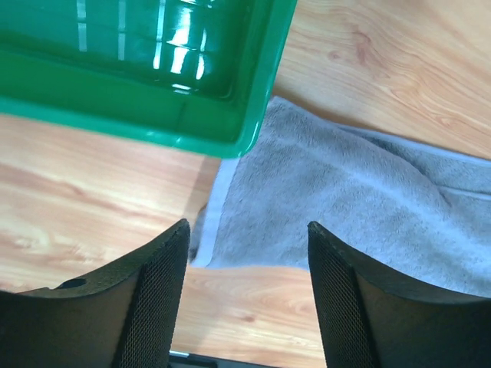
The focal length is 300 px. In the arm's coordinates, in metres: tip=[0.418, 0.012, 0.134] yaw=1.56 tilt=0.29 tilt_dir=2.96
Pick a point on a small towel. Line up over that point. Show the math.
Small towel: at (408, 202)
Going straight down, the gripper lands at: (242, 134)
Error right in the image: about 0.162 m
Error up in the image: about -0.073 m
Image right, in the arm's axes = (cos(yaw), sin(yaw)) = (cos(1.56), sin(1.56)) = (0.011, 1.000)
Image up, in the arm's axes = (-sin(yaw), cos(yaw)) = (-1.000, 0.011)
Move = error right * image right + error up * image up = 0.162 * (0.011, 1.000) + (-0.073) * (-1.000, 0.011) = (0.075, 0.161) m
Target = tip + move = (0.418, 0.012) + (0.075, 0.161) = (0.493, 0.173) m
Length of the move = sqrt(0.075^2 + 0.161^2) = 0.178 m
Lined up to begin with (within 0.02 m)? 0.178 >= 0.02, so no
